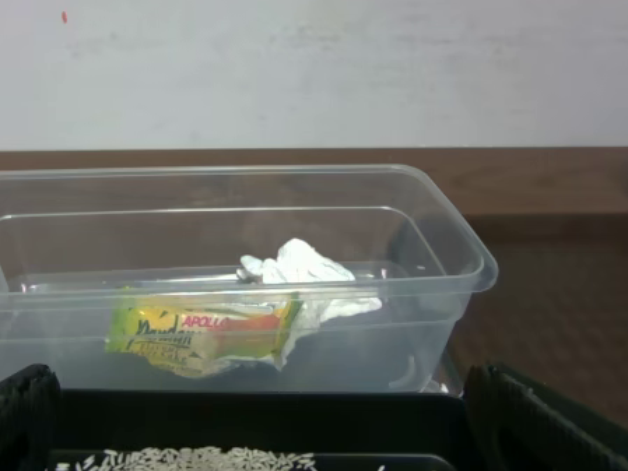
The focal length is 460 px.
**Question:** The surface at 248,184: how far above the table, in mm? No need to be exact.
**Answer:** 93

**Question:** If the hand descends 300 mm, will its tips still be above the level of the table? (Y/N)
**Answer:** N.

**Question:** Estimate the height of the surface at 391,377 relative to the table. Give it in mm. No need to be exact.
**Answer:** 21

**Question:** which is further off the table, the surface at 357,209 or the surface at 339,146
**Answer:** surface at 357,209

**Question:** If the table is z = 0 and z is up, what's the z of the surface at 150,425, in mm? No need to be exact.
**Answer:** 23

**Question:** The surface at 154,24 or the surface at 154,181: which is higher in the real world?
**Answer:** surface at 154,24

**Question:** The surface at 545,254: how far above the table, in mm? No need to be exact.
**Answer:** 0

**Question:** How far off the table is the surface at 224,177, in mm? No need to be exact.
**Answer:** 99

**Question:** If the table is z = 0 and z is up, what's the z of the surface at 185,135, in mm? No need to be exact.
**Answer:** 19

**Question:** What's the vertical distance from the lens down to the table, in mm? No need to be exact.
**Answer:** 245

